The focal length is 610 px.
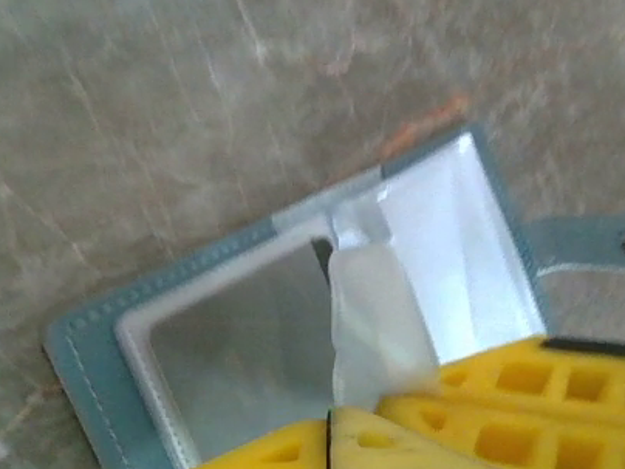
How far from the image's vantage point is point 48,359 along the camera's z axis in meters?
0.12

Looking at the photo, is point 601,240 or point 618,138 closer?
point 601,240

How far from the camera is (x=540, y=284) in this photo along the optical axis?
0.23 metres

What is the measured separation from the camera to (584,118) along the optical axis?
27.8 centimetres

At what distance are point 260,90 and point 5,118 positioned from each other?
6.3cm

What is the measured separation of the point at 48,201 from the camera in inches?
4.80

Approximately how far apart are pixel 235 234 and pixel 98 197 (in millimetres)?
34

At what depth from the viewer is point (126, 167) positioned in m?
0.13

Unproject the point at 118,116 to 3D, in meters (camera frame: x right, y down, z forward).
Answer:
(-0.042, -0.026, 0.133)

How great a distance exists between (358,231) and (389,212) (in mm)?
15

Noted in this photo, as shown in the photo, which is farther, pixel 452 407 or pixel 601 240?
pixel 601 240

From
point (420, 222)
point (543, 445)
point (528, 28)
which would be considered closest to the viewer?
point (543, 445)

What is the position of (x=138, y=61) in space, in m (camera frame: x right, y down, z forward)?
(-0.039, -0.039, 0.137)

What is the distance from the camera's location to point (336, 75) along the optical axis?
0.579ft

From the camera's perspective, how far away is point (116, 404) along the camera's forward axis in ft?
0.41

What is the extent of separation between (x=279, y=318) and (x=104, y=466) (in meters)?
0.05

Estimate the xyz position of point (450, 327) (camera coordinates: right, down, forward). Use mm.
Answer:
(44, 29, 193)

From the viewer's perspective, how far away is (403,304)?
12.0cm

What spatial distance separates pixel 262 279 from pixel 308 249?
1.6cm

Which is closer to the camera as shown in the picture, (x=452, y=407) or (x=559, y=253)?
(x=452, y=407)

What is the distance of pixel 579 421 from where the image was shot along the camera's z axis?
11.1 cm

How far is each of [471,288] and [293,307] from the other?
0.243 ft

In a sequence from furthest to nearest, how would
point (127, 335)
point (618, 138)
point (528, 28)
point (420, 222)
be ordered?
point (618, 138), point (528, 28), point (420, 222), point (127, 335)
